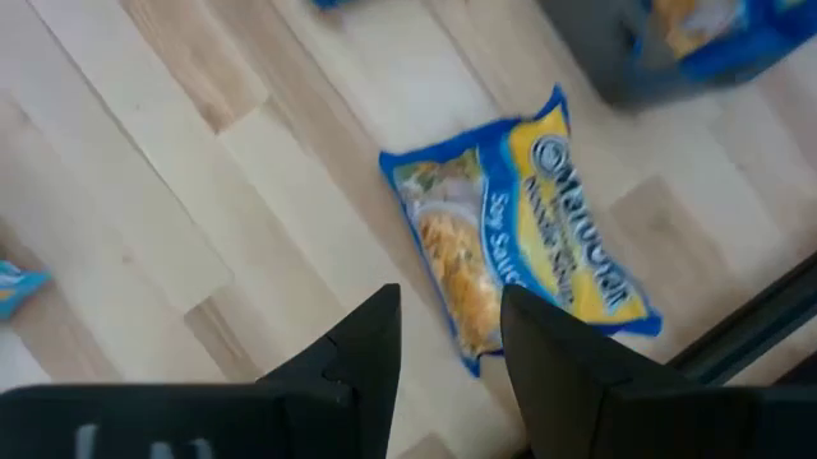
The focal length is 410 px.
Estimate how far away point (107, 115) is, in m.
0.259
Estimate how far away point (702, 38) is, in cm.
19.9
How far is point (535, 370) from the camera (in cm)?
8.1
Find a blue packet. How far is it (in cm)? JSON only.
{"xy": [21, 282], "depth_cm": 23.7}
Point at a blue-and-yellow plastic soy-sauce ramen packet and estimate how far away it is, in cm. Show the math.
Location: (487, 186)
Edges: (434, 279), (589, 213)
Span in the image = sqrt((589 - 434)^2 + (279 - 213)^2) = 168 px
Physical span ≈ 8.9 cm
Depth = focal length * physical span / span in the image = 410 * 8.9 / 168 = 21.7 cm
